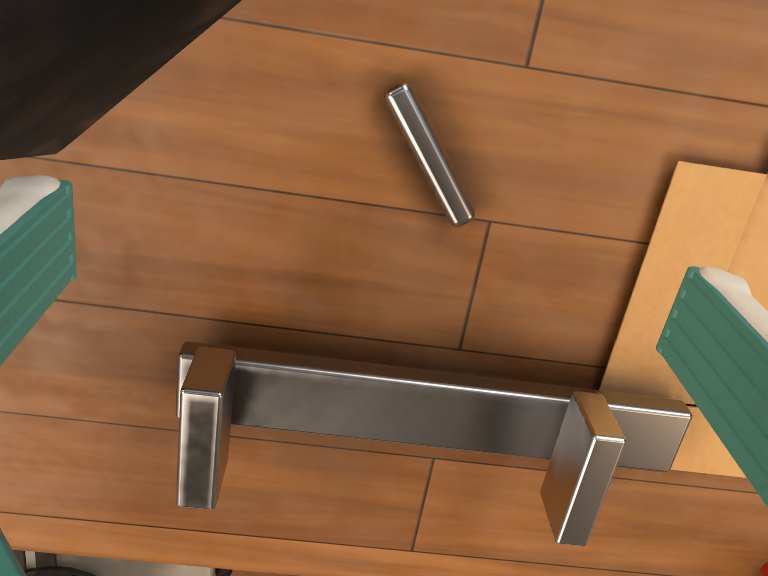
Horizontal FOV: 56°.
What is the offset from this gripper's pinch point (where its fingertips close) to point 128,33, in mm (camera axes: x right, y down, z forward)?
(-63, -58, 4)

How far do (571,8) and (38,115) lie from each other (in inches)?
12.84

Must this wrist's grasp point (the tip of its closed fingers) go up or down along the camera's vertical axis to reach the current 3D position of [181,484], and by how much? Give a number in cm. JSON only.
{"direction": "down", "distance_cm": 12.5}

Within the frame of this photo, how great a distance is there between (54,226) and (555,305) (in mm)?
400

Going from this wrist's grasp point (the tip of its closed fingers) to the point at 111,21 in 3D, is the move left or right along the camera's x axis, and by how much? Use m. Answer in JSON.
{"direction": "left", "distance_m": 0.062}

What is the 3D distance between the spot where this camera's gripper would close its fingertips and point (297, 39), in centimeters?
29.0

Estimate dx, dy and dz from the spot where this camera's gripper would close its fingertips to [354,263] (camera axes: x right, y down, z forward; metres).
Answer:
(-0.020, -0.012, 0.312)

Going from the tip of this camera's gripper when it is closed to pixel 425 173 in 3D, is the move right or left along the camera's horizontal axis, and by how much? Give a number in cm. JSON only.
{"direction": "right", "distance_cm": 2.5}

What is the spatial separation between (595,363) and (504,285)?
0.318 feet

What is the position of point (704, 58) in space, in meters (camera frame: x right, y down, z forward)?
(0.193, -0.138, 0.431)

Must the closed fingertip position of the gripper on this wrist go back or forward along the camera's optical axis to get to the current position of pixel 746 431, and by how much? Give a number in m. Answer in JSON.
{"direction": "back", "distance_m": 0.029}

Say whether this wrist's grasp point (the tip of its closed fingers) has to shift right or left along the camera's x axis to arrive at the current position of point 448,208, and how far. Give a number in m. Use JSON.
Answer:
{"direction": "right", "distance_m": 0.040}

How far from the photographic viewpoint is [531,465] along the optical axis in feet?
1.859

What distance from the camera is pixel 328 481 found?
1.864 ft

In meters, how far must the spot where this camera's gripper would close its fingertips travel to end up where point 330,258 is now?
0.313

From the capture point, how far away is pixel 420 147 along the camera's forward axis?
0.432 metres

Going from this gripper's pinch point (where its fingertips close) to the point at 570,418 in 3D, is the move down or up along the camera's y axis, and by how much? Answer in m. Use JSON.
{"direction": "down", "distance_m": 0.090}

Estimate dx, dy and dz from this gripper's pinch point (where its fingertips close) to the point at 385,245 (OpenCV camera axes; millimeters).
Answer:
(1, -24, 307)

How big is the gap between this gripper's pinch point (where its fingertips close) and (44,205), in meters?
0.075

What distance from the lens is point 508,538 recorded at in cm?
60.1
